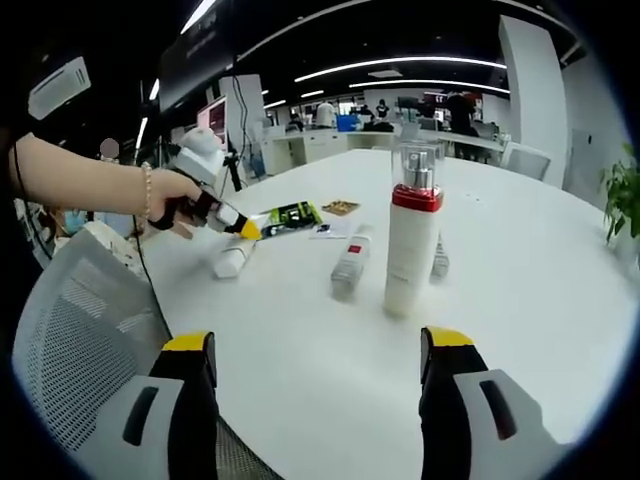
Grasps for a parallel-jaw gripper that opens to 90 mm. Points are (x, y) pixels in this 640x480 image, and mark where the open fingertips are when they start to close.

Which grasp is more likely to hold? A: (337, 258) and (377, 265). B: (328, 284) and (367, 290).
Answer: A

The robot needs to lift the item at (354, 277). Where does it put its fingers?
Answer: [[331, 256], [386, 261]]

